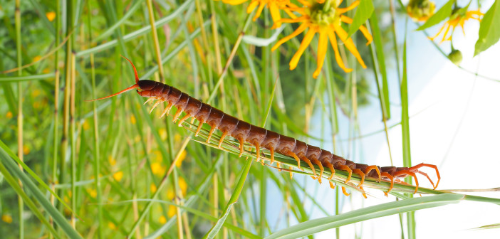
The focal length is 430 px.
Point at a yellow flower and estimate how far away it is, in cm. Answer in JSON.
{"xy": [456, 21], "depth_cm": 26.9}
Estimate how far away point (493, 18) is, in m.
0.179
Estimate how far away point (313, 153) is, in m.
0.240
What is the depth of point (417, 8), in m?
0.312
